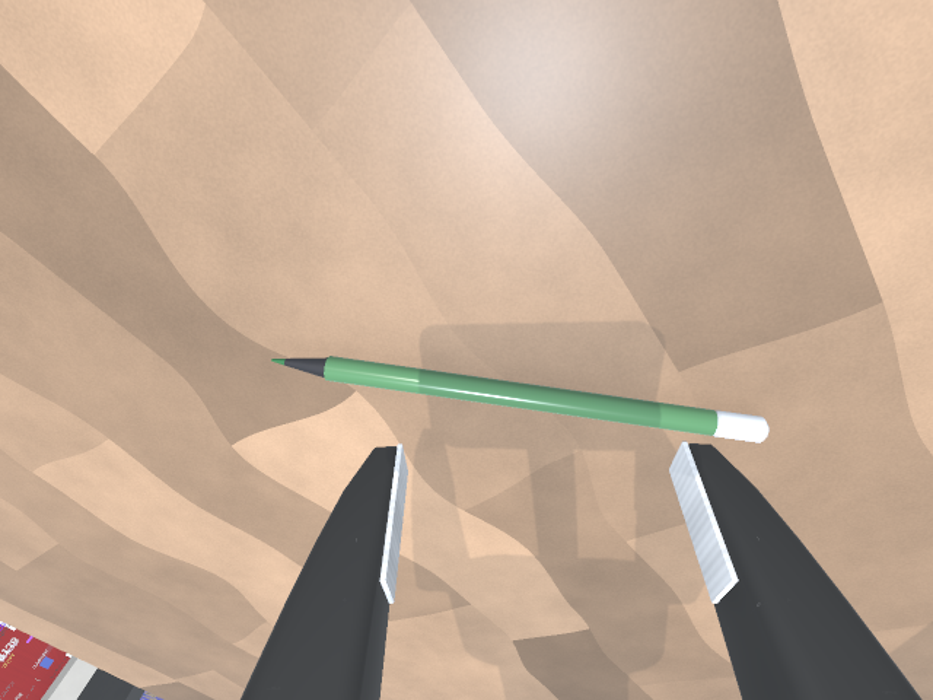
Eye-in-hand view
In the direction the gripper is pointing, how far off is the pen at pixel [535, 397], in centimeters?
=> 2.6
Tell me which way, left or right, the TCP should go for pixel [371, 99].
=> left
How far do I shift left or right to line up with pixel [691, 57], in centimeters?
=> right by 2.6
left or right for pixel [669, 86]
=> right
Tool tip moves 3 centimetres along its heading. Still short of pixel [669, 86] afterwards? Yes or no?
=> Yes.
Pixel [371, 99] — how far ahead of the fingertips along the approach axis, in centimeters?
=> 5.0
